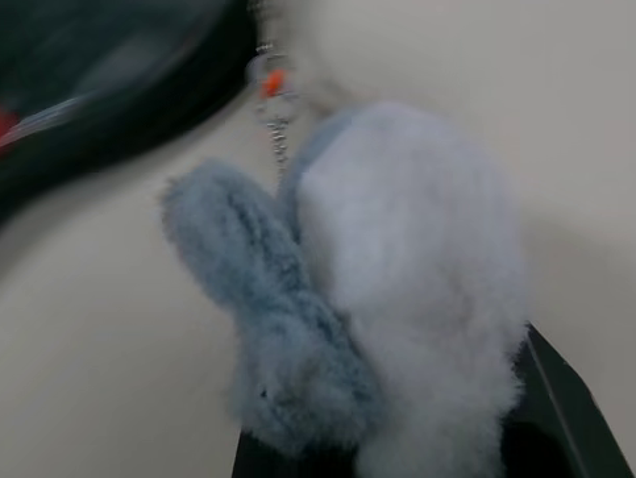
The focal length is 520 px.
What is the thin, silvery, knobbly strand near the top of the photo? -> It is a metal chain.
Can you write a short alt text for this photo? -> A fluffy grey-blue and white plush item near a robot gripper, with a pale surface behind it.
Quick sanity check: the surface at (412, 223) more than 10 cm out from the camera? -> no
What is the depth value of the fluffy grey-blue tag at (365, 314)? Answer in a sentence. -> The estimated depth of the fluffy grey-blue tag at (365, 314) from the camera is 6.0 cm.
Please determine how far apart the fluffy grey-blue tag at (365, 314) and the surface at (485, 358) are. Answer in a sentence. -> The distance of the fluffy grey-blue tag at (365, 314) from the surface at (485, 358) is about 1.6 cm.
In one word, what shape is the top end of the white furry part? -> Rounded
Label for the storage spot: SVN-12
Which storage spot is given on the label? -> The storage spot is SVN-12.
